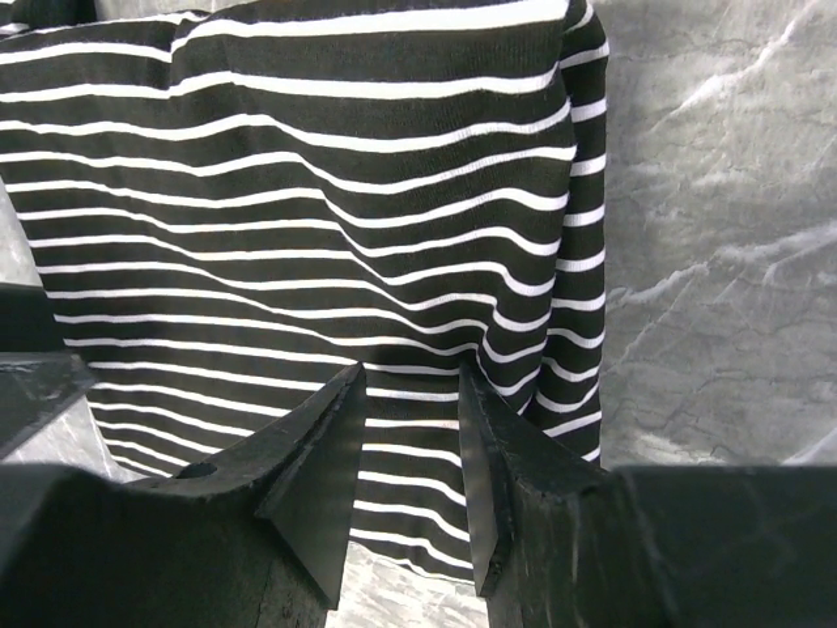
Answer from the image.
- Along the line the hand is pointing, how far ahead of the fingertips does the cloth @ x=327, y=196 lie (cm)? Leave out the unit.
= 2
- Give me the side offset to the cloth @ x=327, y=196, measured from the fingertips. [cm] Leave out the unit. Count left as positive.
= 2
